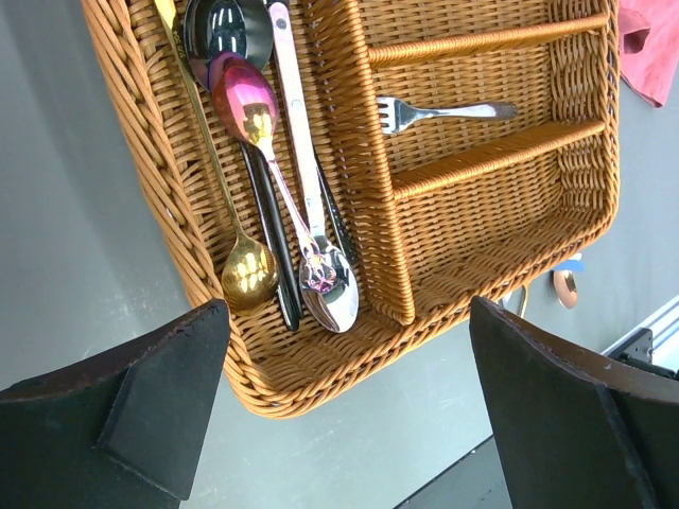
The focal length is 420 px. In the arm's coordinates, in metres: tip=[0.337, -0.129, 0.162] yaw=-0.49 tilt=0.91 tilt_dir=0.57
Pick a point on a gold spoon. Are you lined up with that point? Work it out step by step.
Gold spoon: pixel (249, 270)
Spot straight below the gripper: (240, 266)
Gap right in the picture ≈ 0.005 m
Gap up in the picture ≈ -0.004 m
Picture right, in the arm's axes = (cos(yaw), sin(yaw)) = (cos(-0.49), sin(-0.49)) = (0.882, -0.471)
Picture up, in the arm's axes = (-sin(yaw), cos(yaw)) = (0.471, 0.882)
Move = gap right × picture right + gap up × picture up = 0.005 × (0.882, -0.471) + (-0.004) × (0.471, 0.882) = (0.003, -0.006) m
Target = tip + move = (0.337, -0.129) + (0.003, -0.006) = (0.340, -0.135) m
Distance to move = √(0.003² + (-0.006)²) = 0.007 m
Lined up (within 0.02 m)? 0.007 < 0.02, so yes
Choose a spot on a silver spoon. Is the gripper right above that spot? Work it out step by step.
Silver spoon: pixel (329, 292)
Spot straight below the gripper: (240, 266)
Gap right in the picture ≈ 0.056 m
Gap up in the picture ≈ -0.021 m
Picture right, in the arm's axes = (cos(yaw), sin(yaw)) = (cos(-0.49), sin(-0.49)) = (0.882, -0.471)
Picture up, in the arm's axes = (-sin(yaw), cos(yaw)) = (0.471, 0.882)
Move = gap right × picture right + gap up × picture up = 0.056 × (0.882, -0.471) + (-0.021) × (0.471, 0.882) = (0.040, -0.045) m
Target = tip + move = (0.337, -0.129) + (0.040, -0.045) = (0.377, -0.174) m
Distance to move = √(0.040² + (-0.045)²) = 0.060 m
Lined up (within 0.02 m)? 0.060 ≥ 0.02, so no
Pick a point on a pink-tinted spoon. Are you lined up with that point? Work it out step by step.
Pink-tinted spoon: pixel (246, 101)
Spot straight below the gripper: (240, 266)
Gap right in the picture ≈ 0.000 m
Gap up in the picture ≈ 0.095 m
Picture right, in the arm's axes = (cos(yaw), sin(yaw)) = (cos(-0.49), sin(-0.49)) = (0.882, -0.471)
Picture up, in the arm's axes = (-sin(yaw), cos(yaw)) = (0.471, 0.882)
Move = gap right × picture right + gap up × picture up = 0.000 × (0.882, -0.471) + 0.095 × (0.471, 0.882) = (0.045, 0.084) m
Target = tip + move = (0.337, -0.129) + (0.045, 0.084) = (0.382, -0.045) m
Distance to move = √(0.045² + 0.084²) = 0.095 m
Lined up (within 0.02 m)? 0.095 ≥ 0.02, so no
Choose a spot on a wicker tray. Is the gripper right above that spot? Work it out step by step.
Wicker tray: pixel (265, 395)
Spot straight below the gripper: (240, 266)
Gap right in the picture ≈ 0.000 m
Gap up in the picture ≈ -0.068 m
Picture right, in the arm's axes = (cos(yaw), sin(yaw)) = (cos(-0.49), sin(-0.49)) = (0.882, -0.471)
Picture up, in the arm's axes = (-sin(yaw), cos(yaw)) = (0.471, 0.882)
Move = gap right × picture right + gap up × picture up = 0.000 × (0.882, -0.471) + (-0.068) × (0.471, 0.882) = (-0.032, -0.060) m
Target = tip + move = (0.337, -0.129) + (-0.032, -0.060) = (0.305, -0.189) m
Distance to move = √((-0.032)² + (-0.060)²) = 0.068 m
Lined up (within 0.02 m)? 0.068 ≥ 0.02, so no
